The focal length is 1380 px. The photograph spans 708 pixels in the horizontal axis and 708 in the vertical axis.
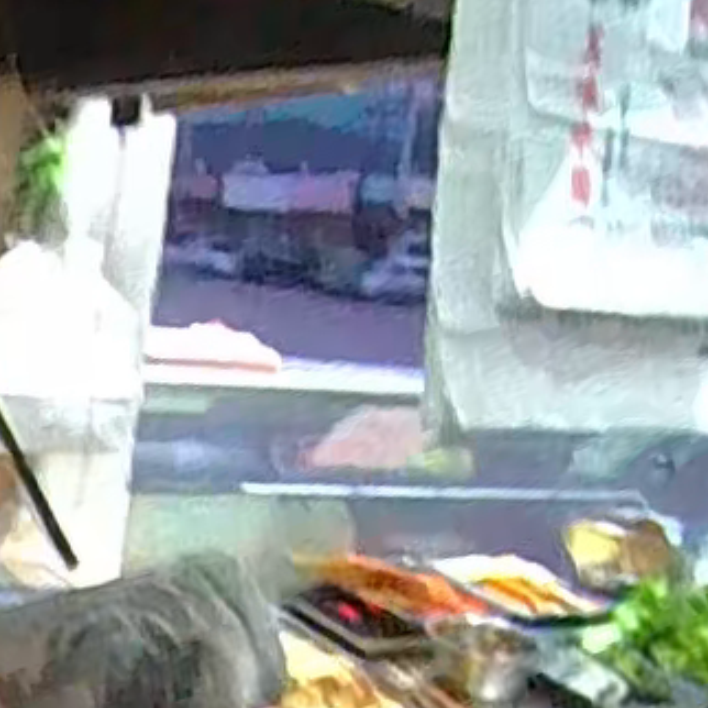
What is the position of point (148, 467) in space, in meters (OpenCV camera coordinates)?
(-0.388, 0.214, 2.589)

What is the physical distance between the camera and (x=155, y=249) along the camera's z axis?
164.2 centimetres

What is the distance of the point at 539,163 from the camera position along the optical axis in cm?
67.7

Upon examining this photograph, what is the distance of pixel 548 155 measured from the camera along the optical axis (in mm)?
684

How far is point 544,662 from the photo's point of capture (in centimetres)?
236.2

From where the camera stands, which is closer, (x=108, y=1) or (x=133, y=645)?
(x=133, y=645)

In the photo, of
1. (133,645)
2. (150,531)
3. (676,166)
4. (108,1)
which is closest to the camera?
(676,166)

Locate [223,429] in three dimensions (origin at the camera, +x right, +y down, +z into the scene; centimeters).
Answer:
(-24.7, 14.3, 259.9)

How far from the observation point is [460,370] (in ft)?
2.187

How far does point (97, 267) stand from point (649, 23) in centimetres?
94.8

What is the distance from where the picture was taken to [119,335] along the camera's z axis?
1598mm

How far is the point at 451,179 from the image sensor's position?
66.6cm

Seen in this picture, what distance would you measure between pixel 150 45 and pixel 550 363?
87.9 centimetres

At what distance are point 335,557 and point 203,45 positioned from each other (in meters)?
1.429

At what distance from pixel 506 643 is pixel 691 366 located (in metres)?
1.608

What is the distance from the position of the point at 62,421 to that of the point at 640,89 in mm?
981

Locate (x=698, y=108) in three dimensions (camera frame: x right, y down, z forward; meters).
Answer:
(0.179, -0.127, 0.744)

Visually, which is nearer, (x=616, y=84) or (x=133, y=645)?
(x=616, y=84)

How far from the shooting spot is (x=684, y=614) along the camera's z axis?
253.5 centimetres

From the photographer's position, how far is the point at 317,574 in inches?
106.16

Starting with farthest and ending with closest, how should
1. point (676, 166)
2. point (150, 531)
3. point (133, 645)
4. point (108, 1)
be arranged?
1. point (150, 531)
2. point (108, 1)
3. point (133, 645)
4. point (676, 166)

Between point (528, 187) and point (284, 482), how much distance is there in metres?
2.003
